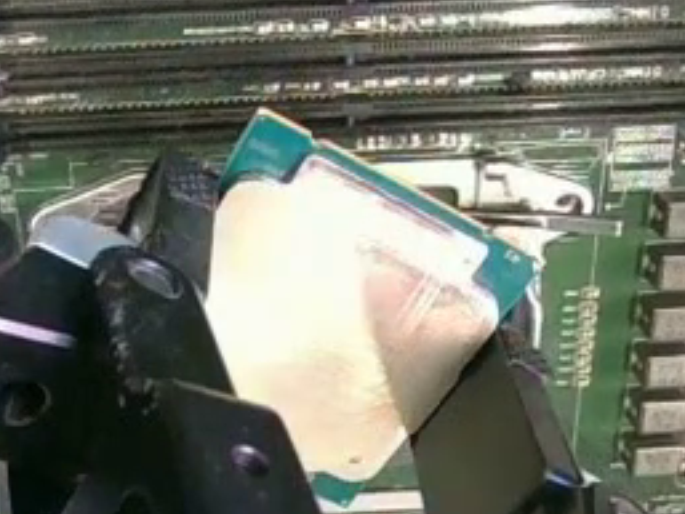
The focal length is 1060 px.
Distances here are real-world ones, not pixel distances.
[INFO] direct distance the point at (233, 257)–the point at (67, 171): 2.5 in.
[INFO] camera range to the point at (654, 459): 8.5 in.
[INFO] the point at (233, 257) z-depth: 5.4 in.
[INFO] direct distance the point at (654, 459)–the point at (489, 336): 3.4 in.
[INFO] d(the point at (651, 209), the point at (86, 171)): 4.1 in.
